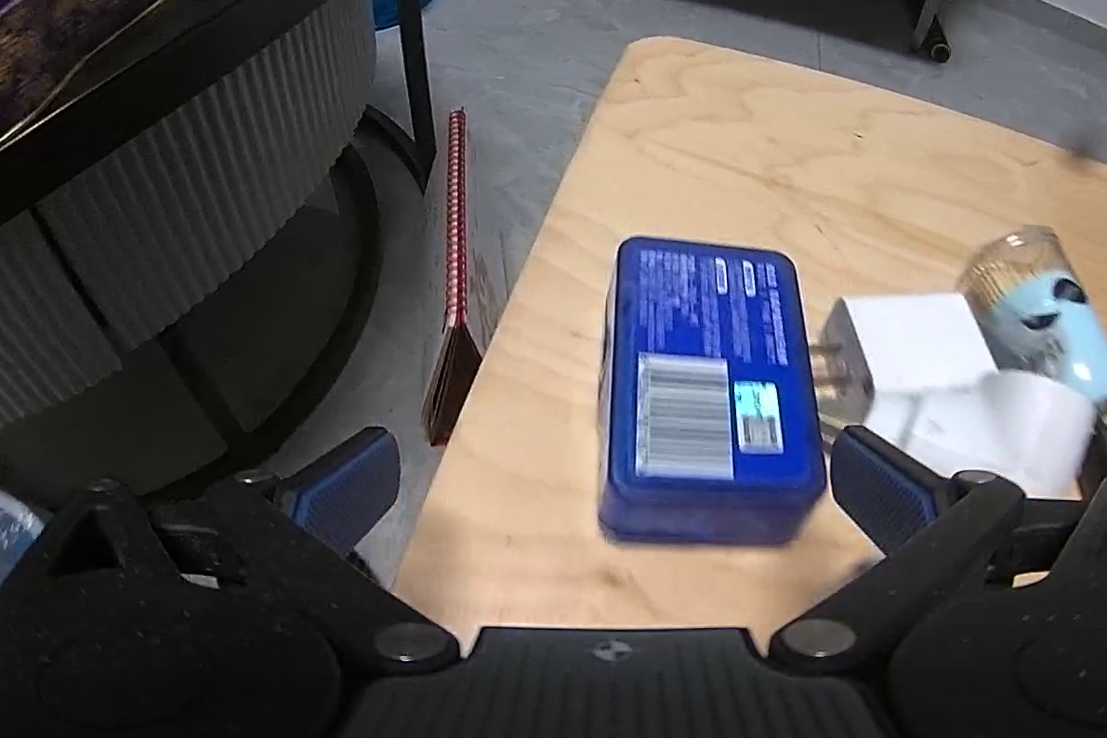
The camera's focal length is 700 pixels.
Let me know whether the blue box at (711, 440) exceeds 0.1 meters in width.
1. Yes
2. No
2
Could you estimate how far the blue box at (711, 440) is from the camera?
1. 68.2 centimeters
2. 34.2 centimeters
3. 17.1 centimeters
3
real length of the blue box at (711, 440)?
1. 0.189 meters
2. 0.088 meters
2
